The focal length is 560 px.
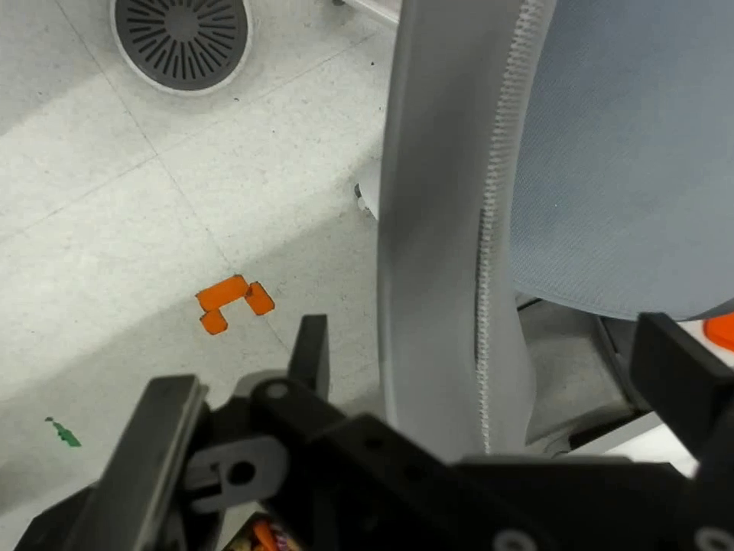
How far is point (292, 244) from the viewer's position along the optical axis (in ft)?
3.813

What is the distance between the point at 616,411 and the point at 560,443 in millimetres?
159

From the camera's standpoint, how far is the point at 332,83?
105.9cm

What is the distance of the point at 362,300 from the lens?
121.4 cm

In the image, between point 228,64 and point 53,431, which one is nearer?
point 228,64

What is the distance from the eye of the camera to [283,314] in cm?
121.4

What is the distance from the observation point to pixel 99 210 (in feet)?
3.660

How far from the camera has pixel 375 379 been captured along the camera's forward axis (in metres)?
1.283

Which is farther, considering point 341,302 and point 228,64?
point 341,302

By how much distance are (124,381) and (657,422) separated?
3.484 ft

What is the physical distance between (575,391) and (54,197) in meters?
1.204

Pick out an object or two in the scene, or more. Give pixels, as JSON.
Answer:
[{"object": "backrest", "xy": [441, 214]}]

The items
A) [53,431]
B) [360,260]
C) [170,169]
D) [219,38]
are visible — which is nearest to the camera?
[219,38]

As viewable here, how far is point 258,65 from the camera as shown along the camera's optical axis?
1042 millimetres

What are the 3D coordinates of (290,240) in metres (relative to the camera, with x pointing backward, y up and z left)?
(-1.159, 0.072, 0.158)

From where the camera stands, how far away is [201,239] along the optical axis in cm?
114.7

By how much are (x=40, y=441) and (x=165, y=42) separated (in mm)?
913

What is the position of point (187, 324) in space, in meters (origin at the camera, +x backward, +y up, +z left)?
(-1.209, -0.105, 0.382)
